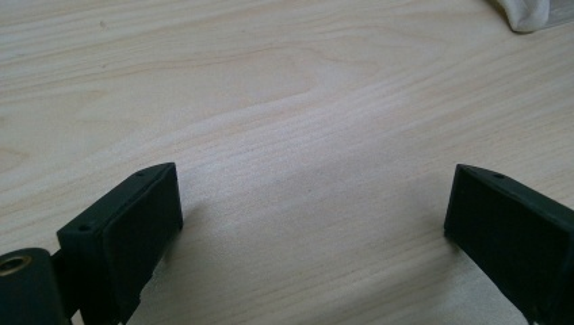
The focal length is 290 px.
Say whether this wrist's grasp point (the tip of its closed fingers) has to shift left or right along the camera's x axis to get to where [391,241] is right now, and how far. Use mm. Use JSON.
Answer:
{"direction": "right", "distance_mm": 27}

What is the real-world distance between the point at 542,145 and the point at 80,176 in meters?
0.182

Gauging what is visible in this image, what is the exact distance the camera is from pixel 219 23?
0.147 metres

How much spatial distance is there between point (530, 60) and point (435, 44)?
4.3cm

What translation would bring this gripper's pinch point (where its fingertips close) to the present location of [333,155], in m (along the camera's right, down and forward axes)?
(0.009, -0.010, 0.002)

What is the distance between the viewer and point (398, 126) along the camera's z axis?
4.76 inches

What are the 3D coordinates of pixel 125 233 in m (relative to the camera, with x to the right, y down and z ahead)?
(-0.036, 0.016, 0.064)

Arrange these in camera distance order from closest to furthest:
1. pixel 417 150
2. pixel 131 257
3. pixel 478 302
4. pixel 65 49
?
pixel 131 257
pixel 478 302
pixel 417 150
pixel 65 49

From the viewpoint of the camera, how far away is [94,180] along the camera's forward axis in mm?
111

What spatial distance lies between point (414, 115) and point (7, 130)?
16.9 cm

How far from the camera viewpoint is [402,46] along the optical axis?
0.140m

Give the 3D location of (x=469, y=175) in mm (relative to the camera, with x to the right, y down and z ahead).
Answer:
(47, 3, 75)

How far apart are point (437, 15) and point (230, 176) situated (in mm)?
133

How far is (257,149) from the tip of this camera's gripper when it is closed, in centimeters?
2.5

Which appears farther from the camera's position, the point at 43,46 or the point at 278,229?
the point at 43,46

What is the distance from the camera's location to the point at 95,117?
0.123 m

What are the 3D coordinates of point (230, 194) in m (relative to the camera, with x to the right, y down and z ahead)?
(-0.021, 0.012, 0.109)

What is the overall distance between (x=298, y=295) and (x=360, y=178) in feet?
0.155

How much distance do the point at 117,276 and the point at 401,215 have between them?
88 mm

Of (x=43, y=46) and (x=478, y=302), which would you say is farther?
(x=43, y=46)

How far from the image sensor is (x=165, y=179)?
80 mm

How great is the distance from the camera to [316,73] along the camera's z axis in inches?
5.24

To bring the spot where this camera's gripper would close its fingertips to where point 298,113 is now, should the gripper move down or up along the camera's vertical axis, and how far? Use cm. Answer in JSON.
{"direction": "up", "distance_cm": 2.8}

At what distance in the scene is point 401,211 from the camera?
0.346 ft

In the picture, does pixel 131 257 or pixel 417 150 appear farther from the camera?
pixel 417 150

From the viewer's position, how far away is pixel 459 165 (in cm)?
7.9

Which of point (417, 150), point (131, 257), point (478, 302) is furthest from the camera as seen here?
point (417, 150)
